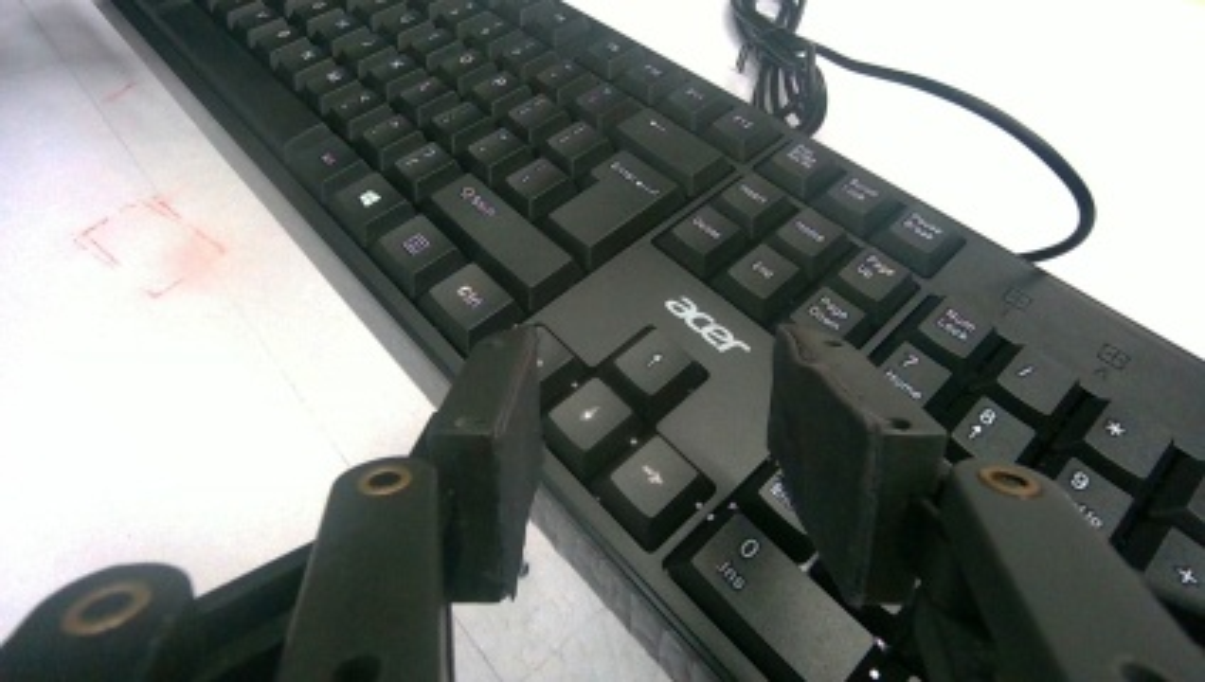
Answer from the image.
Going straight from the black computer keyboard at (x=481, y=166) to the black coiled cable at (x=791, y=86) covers 116 millimeters.
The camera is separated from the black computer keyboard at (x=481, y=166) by 177 millimeters.
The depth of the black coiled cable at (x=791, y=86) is 218 millimeters.
